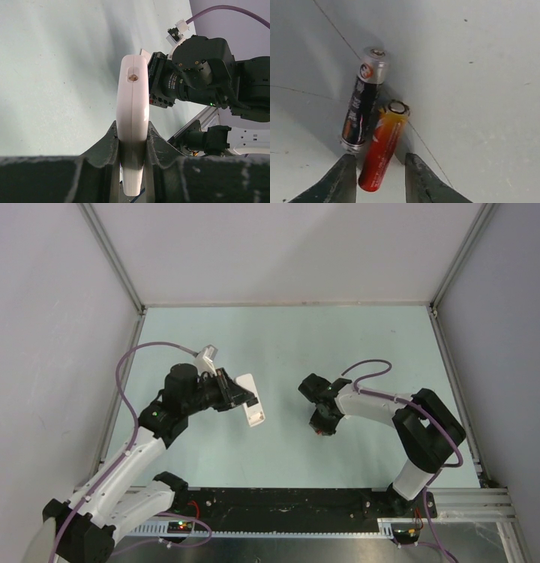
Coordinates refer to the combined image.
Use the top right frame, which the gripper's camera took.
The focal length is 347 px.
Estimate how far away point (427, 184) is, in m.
0.11
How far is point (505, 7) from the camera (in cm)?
11.0
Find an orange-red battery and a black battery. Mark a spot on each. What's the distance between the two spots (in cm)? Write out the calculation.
Orange-red battery: at (382, 146), depth ~ 13.5 cm
Black battery: at (363, 107), depth ~ 12.4 cm
Gap across the image ~ 1.6 cm
Depth gap = 13.5 - 12.4 = 1.1 cm
Total distance = sqrt(gap across the image**2 + depth gap**2) = sqrt(1.6**2 + 1.1**2) = 1.9 cm
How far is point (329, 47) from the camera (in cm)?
12.2
